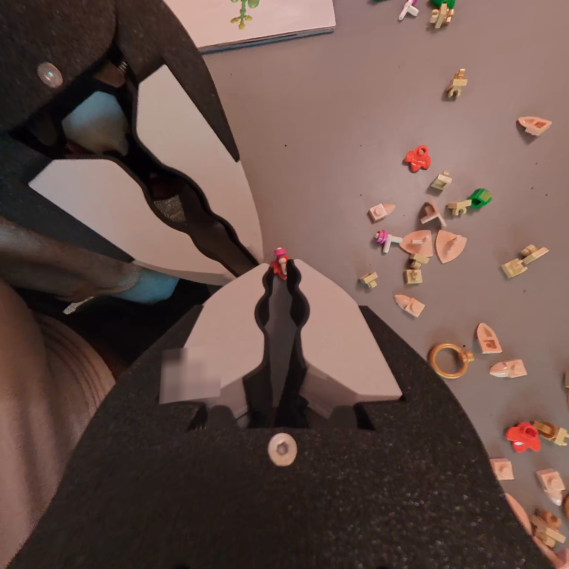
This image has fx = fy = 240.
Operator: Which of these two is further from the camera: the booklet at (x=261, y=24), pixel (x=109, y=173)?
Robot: booklet at (x=261, y=24)
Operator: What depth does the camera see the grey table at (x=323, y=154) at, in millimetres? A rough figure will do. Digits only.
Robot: 157
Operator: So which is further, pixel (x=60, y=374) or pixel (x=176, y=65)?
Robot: pixel (x=60, y=374)
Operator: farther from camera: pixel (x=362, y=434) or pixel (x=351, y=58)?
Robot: pixel (x=351, y=58)
